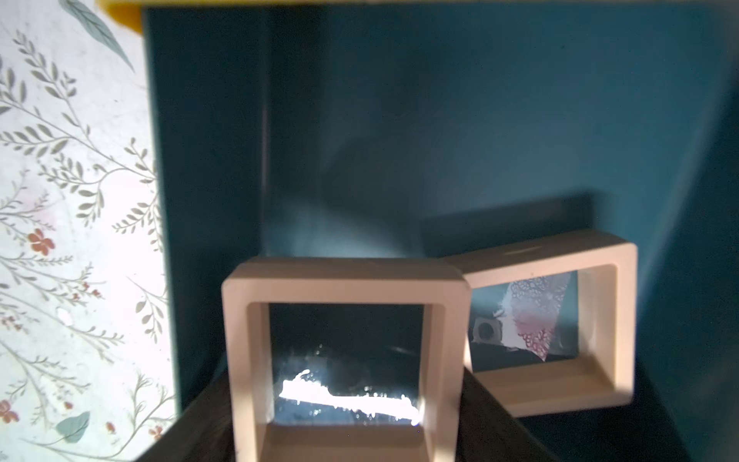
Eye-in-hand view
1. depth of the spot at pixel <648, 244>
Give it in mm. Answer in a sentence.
It's 107 mm away.
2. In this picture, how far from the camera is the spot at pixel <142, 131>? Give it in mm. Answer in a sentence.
It's about 123 mm away.
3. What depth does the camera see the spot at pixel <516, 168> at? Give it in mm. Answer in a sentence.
It's about 107 mm away.
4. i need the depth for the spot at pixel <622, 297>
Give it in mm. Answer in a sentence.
The camera is 101 mm from the spot at pixel <622, 297>.
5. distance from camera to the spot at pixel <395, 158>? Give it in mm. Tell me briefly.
Roughly 111 mm from the viewpoint.
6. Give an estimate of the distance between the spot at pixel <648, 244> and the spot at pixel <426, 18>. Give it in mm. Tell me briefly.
Approximately 126 mm.
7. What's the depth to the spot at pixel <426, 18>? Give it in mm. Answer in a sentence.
I'd estimate 98 mm.
